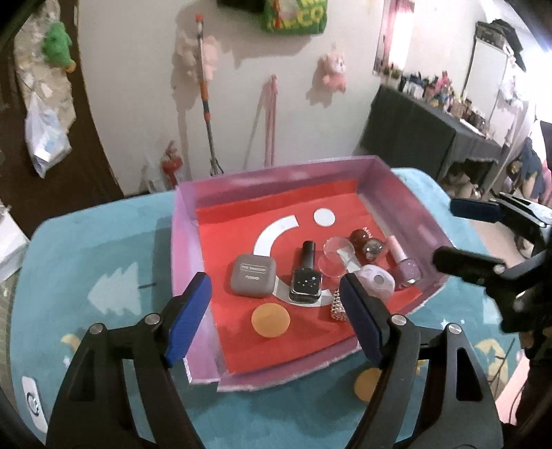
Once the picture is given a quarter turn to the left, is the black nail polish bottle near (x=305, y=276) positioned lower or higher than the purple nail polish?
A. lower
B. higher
A.
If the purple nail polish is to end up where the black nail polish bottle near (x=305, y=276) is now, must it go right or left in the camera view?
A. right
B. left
B.
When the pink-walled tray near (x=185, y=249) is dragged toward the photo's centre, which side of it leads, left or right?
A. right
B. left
A.
